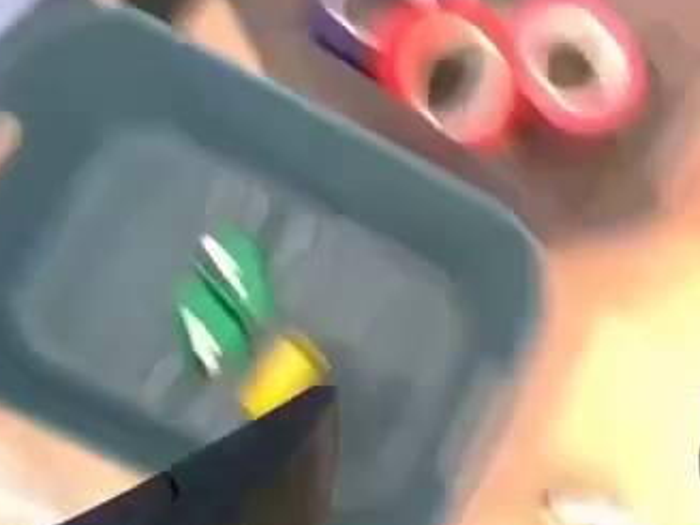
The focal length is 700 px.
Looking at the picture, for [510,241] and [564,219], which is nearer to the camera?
[510,241]

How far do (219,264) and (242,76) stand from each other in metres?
0.08

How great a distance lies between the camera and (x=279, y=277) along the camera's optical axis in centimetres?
30.2

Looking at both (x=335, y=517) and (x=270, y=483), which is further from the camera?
(x=335, y=517)

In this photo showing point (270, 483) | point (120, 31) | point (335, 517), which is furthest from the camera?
point (335, 517)

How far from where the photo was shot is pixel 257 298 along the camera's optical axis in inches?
11.75

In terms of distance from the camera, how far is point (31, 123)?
25.1cm

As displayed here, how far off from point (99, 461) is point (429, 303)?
0.489ft

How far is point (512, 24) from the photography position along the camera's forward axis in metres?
0.29

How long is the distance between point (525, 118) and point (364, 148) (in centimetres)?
9.4

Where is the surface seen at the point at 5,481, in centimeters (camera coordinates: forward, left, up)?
(28.8, 13.4, -8.6)

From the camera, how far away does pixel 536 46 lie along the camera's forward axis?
0.29m

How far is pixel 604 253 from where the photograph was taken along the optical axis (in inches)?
12.28

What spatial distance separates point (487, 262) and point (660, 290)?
0.10 meters

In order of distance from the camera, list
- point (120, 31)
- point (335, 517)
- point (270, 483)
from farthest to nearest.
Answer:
point (335, 517)
point (120, 31)
point (270, 483)

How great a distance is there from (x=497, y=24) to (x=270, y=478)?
0.25m

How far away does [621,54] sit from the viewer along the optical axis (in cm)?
30.2

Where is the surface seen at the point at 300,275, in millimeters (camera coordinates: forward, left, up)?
(302, 20, -6)

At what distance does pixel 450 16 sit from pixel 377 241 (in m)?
0.10

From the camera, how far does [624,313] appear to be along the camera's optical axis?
0.31 meters

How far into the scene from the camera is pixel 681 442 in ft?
0.98

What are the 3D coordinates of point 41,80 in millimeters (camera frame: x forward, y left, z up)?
(243, 98, 58)

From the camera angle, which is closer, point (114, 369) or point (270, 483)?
point (270, 483)
